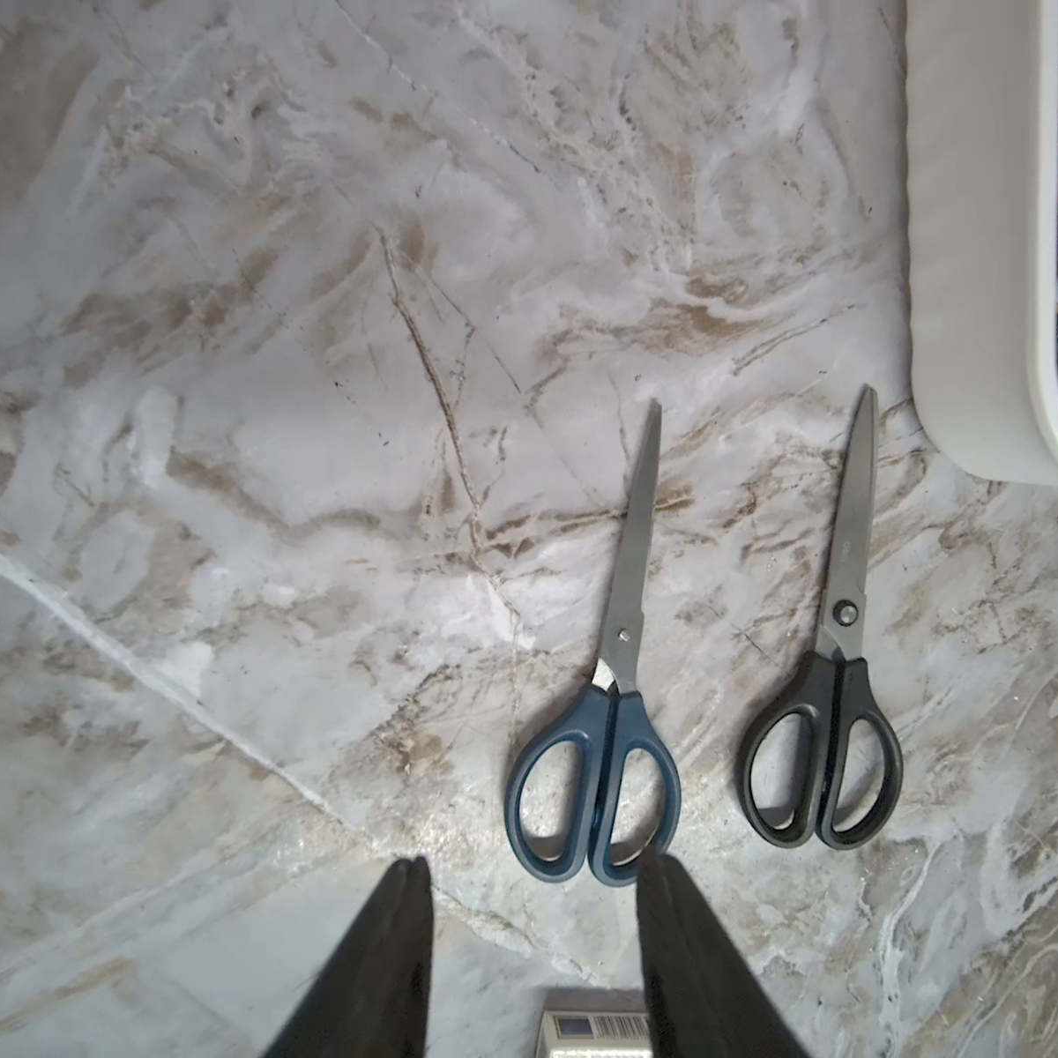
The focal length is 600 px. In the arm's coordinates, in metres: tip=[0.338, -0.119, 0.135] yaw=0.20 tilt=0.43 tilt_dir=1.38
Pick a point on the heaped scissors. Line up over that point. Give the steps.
Heaped scissors: at (604, 725)
Spot straight below the gripper: (482, 669)
Error right in the image ≈ 0.042 m
Error up in the image ≈ -0.019 m
Image right, in the arm's axes = (cos(yaw), sin(yaw)) = (cos(0.20), sin(0.20)) = (0.980, 0.199)
Image up, in the arm's axes = (-sin(yaw), cos(yaw)) = (-0.199, 0.980)
Move = error right × image right + error up × image up = 0.042 × (0.980, 0.199) + (-0.019) × (-0.199, 0.980) = (0.045, -0.010) m
Goal = tip + move = (0.338, -0.119) + (0.045, -0.010) = (0.383, -0.129) m
Distance to move = √(0.045² + (-0.010)²) = 0.046 m
Lined up before the move (within 0.02 m)? 0.046 ≥ 0.02, so no
